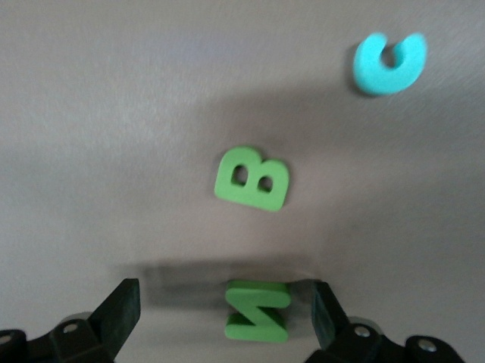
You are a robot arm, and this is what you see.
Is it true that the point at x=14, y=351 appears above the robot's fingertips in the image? No.
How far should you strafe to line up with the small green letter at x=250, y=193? Just about 0.5 inches right.
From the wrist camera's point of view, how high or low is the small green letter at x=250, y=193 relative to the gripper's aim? Just 2.4 inches up.
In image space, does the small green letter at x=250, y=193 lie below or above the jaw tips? The small green letter at x=250, y=193 appears above the jaw tips in the shot.
